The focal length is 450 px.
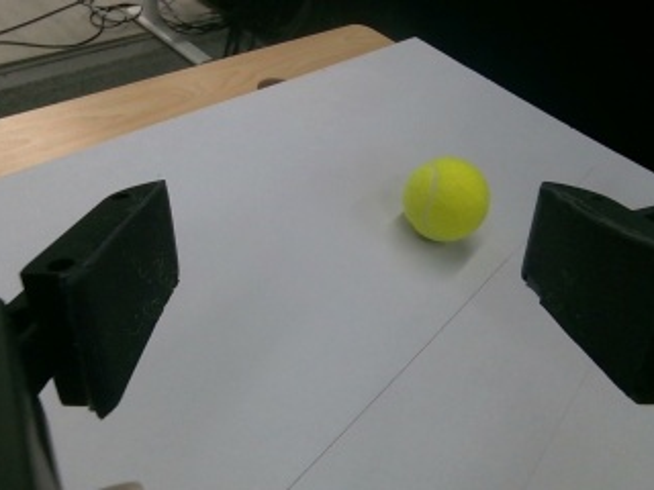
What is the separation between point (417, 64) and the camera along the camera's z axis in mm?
609

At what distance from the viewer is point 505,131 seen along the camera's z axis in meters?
0.53

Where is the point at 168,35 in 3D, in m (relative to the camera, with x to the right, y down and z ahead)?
(-0.712, -0.942, 1.979)

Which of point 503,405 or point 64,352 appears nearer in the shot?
point 64,352

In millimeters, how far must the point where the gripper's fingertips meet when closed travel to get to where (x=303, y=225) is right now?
248

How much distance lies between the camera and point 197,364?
262 mm

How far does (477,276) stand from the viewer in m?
0.35

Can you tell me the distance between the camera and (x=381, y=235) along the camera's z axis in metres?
0.36

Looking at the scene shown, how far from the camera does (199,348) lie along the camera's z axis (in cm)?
26.9

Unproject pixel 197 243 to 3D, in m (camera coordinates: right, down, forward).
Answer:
(-0.094, -0.001, 0.322)

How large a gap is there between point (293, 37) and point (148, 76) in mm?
600

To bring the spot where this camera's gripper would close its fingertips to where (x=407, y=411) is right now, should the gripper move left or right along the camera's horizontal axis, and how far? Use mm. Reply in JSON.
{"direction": "right", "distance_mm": 45}

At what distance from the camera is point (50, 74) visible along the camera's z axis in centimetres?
164.5

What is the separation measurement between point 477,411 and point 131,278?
0.25 metres

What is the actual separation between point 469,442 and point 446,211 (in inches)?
6.16

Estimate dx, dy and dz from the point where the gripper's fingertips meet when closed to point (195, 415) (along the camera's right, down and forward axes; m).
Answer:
(-0.076, 0.099, 0.135)

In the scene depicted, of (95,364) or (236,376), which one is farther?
(236,376)

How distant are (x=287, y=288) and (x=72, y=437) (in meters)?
0.15

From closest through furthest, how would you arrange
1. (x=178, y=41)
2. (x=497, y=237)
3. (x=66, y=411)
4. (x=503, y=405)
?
(x=66, y=411) → (x=503, y=405) → (x=497, y=237) → (x=178, y=41)

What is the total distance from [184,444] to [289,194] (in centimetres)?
21.0

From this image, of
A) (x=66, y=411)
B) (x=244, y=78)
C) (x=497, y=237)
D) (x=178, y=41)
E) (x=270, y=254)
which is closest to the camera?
(x=66, y=411)

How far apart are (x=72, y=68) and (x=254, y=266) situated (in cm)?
180.2

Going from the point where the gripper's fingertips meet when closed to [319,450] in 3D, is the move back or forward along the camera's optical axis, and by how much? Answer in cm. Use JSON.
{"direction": "forward", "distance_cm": 13.5}

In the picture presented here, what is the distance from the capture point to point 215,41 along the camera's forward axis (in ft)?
6.86

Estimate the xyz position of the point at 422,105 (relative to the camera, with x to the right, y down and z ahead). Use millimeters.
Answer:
(113, -167, 529)

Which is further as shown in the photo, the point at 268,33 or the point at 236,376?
the point at 268,33

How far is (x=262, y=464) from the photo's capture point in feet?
0.76
